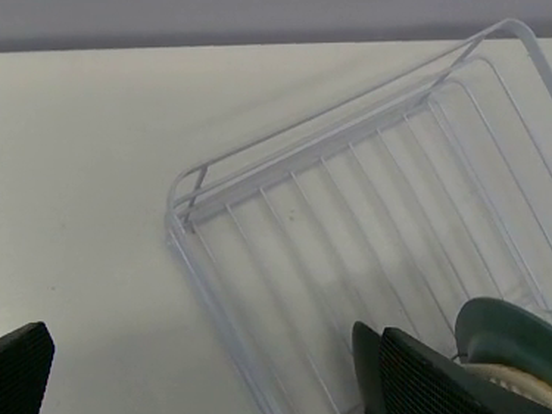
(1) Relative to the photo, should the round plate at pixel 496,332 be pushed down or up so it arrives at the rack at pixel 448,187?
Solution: Up.
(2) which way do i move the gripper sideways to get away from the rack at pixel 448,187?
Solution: Left.
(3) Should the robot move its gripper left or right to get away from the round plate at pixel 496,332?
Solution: Left.
